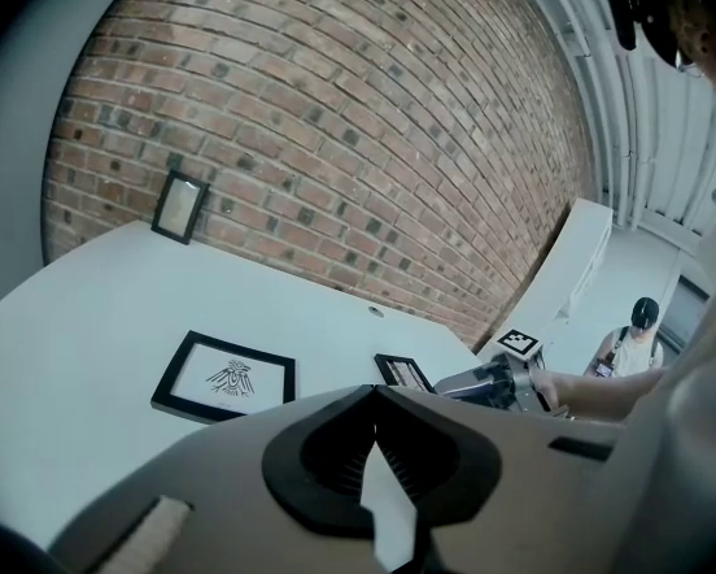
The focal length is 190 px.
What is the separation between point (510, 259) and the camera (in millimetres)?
862

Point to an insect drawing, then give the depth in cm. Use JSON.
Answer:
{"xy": [227, 379], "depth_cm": 18.6}

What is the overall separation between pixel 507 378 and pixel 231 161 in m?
0.642

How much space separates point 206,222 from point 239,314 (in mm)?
283

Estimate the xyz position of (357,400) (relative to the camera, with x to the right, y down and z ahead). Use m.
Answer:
(-0.001, 0.057, 0.089)

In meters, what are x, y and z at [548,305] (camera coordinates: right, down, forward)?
(1.096, 0.105, 0.849)

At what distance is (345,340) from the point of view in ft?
1.280

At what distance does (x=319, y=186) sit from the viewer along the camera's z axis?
45.3cm

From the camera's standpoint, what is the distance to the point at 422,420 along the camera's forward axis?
67 mm

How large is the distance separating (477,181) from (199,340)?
2.793 feet

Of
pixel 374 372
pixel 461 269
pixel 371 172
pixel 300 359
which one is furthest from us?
pixel 461 269

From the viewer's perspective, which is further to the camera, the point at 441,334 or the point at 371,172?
the point at 441,334

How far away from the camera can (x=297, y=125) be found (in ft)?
1.203

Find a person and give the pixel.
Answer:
(636,331)

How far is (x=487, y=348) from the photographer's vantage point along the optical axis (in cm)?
109.0

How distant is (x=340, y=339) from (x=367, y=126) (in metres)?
0.509

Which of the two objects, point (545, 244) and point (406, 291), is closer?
point (406, 291)

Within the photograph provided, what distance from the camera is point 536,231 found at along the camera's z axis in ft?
2.755

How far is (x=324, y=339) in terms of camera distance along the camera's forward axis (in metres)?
0.360
